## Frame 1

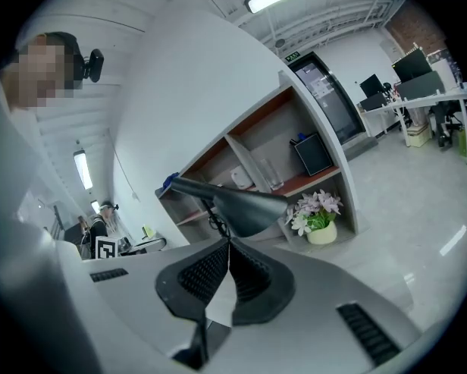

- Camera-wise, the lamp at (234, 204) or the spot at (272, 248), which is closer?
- The spot at (272, 248)
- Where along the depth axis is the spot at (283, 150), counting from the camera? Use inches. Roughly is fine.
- 16 inches
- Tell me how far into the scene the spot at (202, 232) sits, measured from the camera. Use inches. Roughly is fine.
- 32 inches
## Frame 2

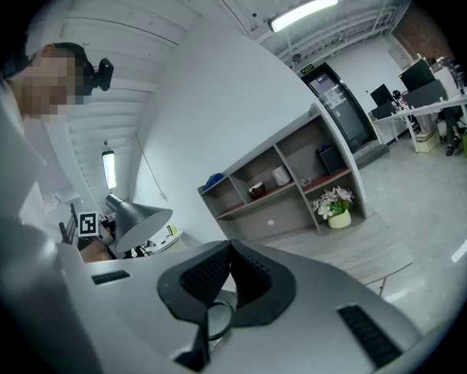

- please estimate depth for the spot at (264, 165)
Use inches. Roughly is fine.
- 27 inches
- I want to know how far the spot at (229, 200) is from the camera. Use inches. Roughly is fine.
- 36 inches
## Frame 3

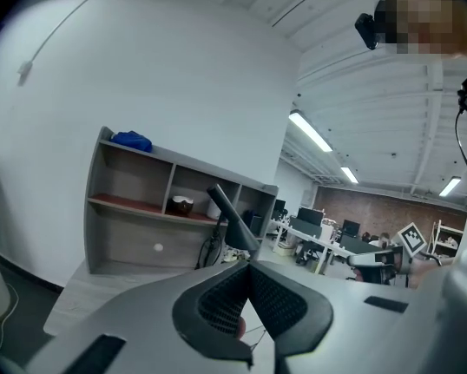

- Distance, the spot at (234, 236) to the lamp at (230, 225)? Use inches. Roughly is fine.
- 2 inches
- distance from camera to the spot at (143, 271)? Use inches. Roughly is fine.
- 20 inches
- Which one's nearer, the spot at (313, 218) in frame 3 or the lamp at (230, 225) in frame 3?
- The lamp at (230, 225) in frame 3
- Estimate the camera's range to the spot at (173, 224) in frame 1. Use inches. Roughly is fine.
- 42 inches
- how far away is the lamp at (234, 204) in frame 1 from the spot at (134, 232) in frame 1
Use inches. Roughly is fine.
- 130 inches
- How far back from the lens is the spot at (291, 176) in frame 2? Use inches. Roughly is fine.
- 22 inches
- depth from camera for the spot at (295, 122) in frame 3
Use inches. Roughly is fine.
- 66 inches
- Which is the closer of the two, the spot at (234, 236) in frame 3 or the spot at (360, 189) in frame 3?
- The spot at (234, 236) in frame 3
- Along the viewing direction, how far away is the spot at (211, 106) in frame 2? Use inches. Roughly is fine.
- 29 inches
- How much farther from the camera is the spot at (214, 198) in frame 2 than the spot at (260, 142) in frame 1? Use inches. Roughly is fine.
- 19 inches
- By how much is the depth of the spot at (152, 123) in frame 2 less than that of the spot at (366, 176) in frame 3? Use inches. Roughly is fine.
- 55 inches
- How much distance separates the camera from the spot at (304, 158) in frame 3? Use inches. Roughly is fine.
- 124 inches
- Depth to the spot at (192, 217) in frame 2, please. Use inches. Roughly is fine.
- 51 inches
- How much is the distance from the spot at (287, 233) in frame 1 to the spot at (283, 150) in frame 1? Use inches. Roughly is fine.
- 13 inches
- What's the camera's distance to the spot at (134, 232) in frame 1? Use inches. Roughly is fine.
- 86 inches
